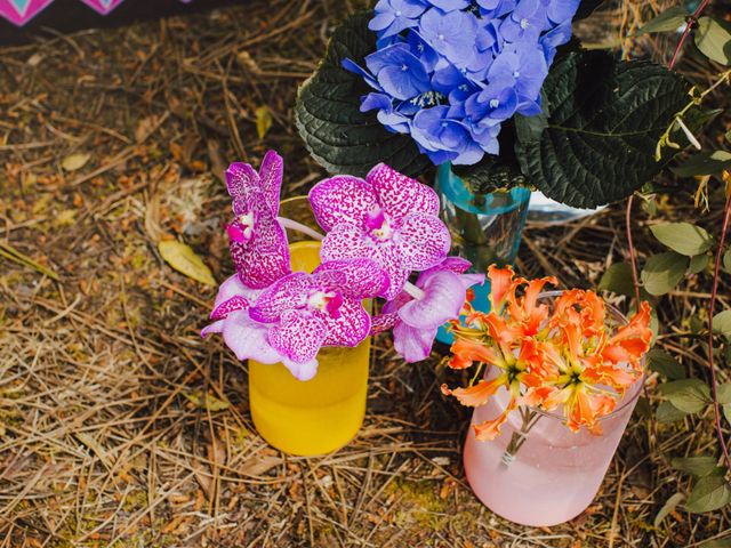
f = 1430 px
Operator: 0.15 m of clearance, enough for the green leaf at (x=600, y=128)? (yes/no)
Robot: Yes
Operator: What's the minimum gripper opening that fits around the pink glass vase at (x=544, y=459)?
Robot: 0.096 m
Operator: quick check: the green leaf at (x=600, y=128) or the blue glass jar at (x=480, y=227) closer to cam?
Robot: The green leaf
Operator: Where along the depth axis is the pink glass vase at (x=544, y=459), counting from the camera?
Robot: 0.915 m
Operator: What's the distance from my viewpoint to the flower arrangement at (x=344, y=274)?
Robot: 0.814 m
